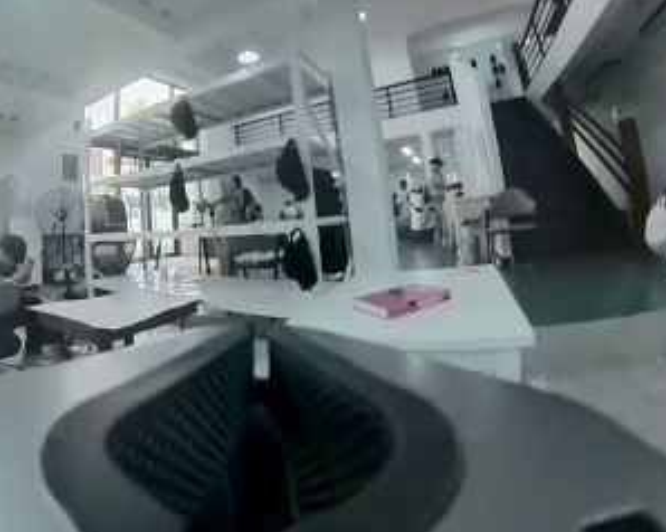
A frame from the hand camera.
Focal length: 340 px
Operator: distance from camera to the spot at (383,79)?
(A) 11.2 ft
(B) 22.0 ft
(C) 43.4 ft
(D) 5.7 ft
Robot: (B)
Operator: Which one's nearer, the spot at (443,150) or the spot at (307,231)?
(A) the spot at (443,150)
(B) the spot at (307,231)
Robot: (B)
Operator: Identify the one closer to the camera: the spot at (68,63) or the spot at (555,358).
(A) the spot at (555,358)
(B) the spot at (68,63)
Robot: (A)
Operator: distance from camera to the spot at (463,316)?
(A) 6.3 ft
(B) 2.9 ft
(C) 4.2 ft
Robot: (B)
